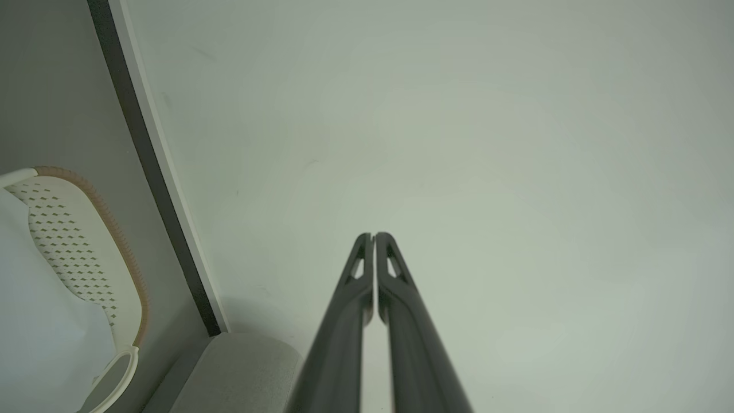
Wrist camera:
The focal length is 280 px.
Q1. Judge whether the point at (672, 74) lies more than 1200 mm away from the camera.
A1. no

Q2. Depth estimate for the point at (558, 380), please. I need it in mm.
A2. It's roughly 960 mm from the lens.

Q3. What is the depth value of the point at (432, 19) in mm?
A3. Its depth is about 472 mm.

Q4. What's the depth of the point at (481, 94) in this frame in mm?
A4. 528 mm from the camera.

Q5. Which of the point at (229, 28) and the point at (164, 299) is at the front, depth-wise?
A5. The point at (229, 28) is closer to the camera.

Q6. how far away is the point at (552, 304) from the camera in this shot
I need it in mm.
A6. About 785 mm.

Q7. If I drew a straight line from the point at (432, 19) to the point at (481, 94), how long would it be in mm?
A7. That's roughly 160 mm.

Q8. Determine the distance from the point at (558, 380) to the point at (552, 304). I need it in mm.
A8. About 400 mm.

